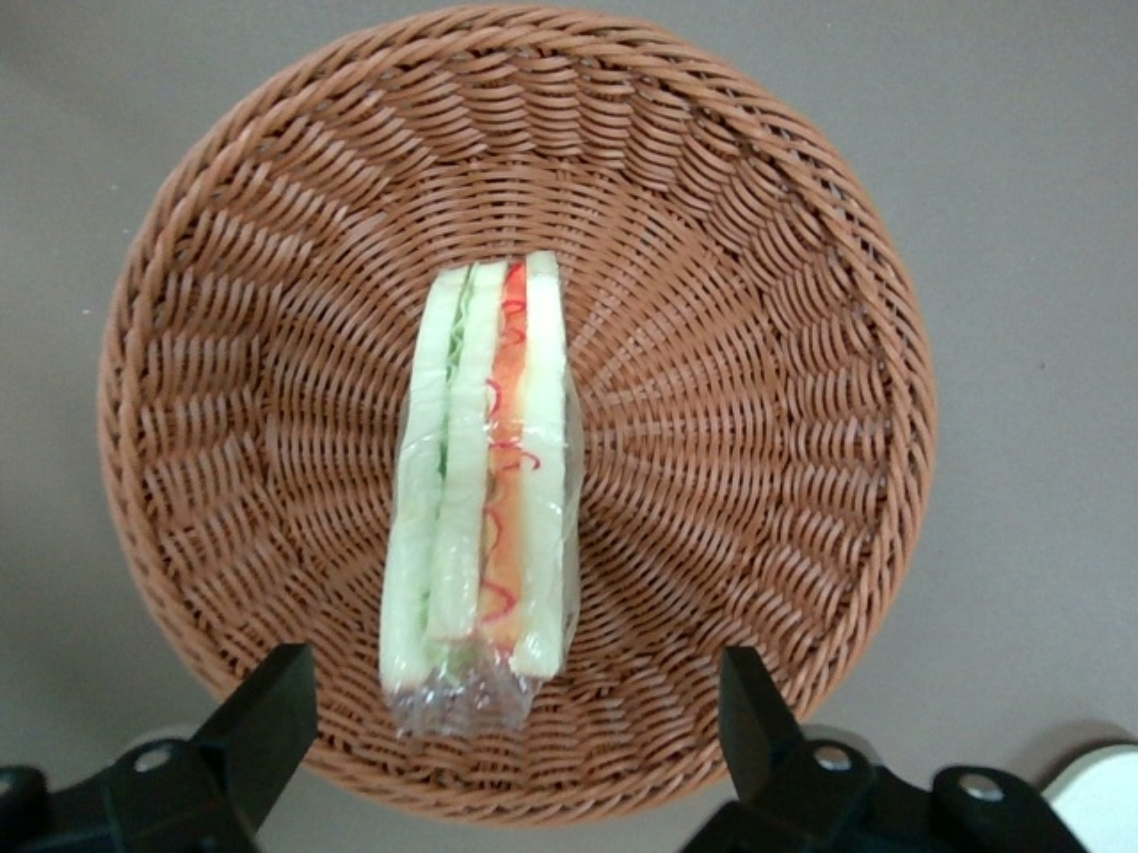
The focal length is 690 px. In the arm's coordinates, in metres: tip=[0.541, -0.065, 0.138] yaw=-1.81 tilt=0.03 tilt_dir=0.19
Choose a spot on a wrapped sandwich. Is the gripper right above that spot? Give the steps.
Wrapped sandwich: at (480, 480)
Spot straight below the gripper: (527, 630)
Gap right in the picture ~ -0.014 m
Gap up in the picture ~ 0.036 m
Picture right, in the arm's axes = (cos(yaw), sin(yaw)) = (cos(-1.81), sin(-1.81)) = (-0.237, -0.972)
Picture up, in the arm's axes = (-sin(yaw), cos(yaw)) = (0.972, -0.237)
Move = gap right * picture right + gap up * picture up = -0.014 * (-0.237, -0.972) + 0.036 * (0.972, -0.237) = (0.038, 0.005) m
Target = tip + move = (0.541, -0.065) + (0.038, 0.005) = (0.579, -0.060) m
Length of the move = sqrt(0.038**2 + 0.005**2) = 0.038 m
Lined up (within 0.02 m)? 0.038 >= 0.02, so no
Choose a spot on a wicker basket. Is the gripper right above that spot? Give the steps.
Wicker basket: at (216, 358)
Spot straight below the gripper: (527, 630)
Gap right in the picture ~ -0.126 m
Gap up in the picture ~ 0.068 m
Picture right, in the arm's axes = (cos(yaw), sin(yaw)) = (cos(-1.81), sin(-1.81)) = (-0.237, -0.972)
Picture up, in the arm's axes = (-sin(yaw), cos(yaw)) = (0.972, -0.237)
Move = gap right * picture right + gap up * picture up = -0.126 * (-0.237, -0.972) + 0.068 * (0.972, -0.237) = (0.096, 0.106) m
Target = tip + move = (0.541, -0.065) + (0.096, 0.106) = (0.637, 0.041) m
Length of the move = sqrt(0.096**2 + 0.106**2) = 0.143 m
Lined up (within 0.02 m)? 0.143 >= 0.02, so no
